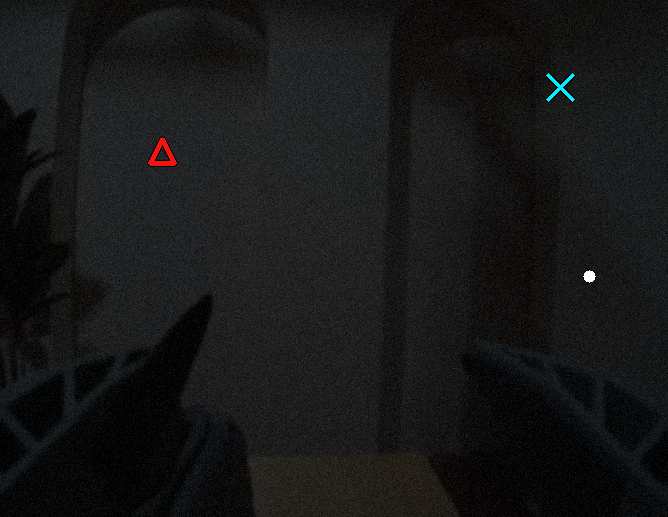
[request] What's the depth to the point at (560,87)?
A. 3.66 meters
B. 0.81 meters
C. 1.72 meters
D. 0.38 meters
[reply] C.
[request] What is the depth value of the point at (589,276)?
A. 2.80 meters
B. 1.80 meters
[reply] B.
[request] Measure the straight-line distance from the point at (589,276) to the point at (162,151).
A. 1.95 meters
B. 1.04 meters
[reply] A.
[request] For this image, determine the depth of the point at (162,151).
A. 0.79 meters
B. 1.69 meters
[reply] B.
